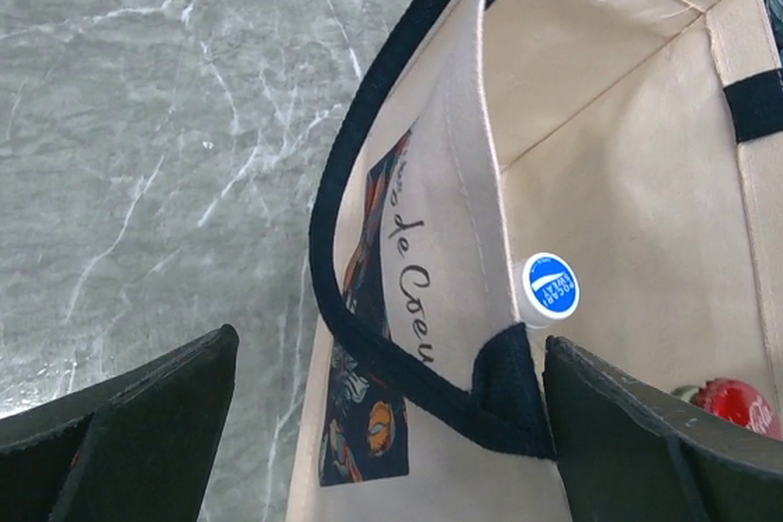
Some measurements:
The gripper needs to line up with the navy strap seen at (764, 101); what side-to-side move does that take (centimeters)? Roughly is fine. Centering the tool tip on the navy strap seen at (764, 101) calls for a sideways translation of 19 cm right.
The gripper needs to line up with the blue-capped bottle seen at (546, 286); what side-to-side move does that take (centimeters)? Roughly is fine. Centering the tool tip on the blue-capped bottle seen at (546, 286) calls for a sideways translation of 6 cm right.
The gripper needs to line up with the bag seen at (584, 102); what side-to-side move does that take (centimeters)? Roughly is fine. Centering the tool tip on the bag seen at (584, 102) calls for a sideways translation of 13 cm right.
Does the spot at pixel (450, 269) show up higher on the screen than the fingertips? Yes.
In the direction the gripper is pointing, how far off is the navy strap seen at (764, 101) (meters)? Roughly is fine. The navy strap seen at (764, 101) lies ahead of the gripper tips, along the gripper axis, by 0.17 m.
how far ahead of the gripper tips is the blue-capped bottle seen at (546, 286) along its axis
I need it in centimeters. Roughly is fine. To be level with the blue-capped bottle seen at (546, 286), the gripper must still advance 6 cm.
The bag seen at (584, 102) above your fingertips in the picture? Yes.
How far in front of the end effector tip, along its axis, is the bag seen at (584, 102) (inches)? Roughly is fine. To be level with the bag seen at (584, 102), the gripper must still advance 11 in.
